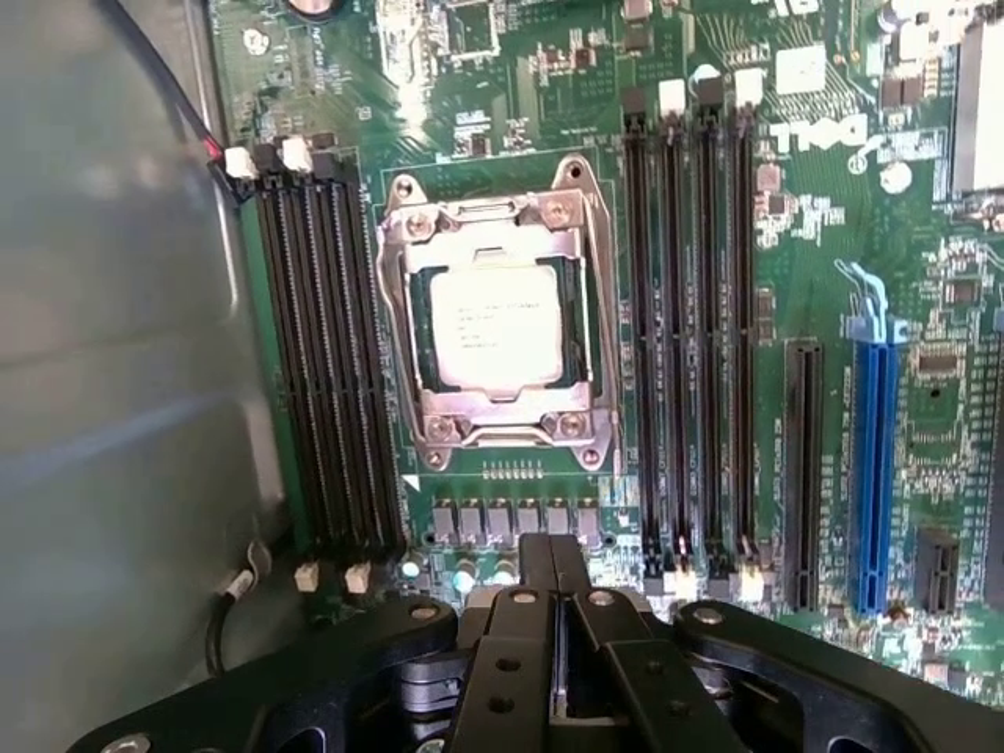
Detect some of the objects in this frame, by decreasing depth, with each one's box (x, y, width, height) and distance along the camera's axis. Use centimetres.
black RAM slot: [259, 165, 146, 398]; 21.7 cm
black cable: [204, 591, 33, 87]; 21.1 cm
metal CPU socket bracket: [376, 155, 242, 316]; 19.4 cm
black RAM slot: [660, 119, 33, 447]; 19.4 cm
green motherboard: [210, 0, 794, 706]; 19.4 cm
black RAM slot: [729, 107, 27, 453]; 19.1 cm
black RAM slot: [623, 100, 41, 488]; 19.0 cm
black RAM slot: [784, 342, 40, 270]; 18.8 cm
blue PCIe slot: [852, 342, 47, 273]; 18.2 cm
black cable: [97, 0, 126, 160]; 17.9 cm
black PCIe slot: [693, 107, 32, 462]; 17.8 cm

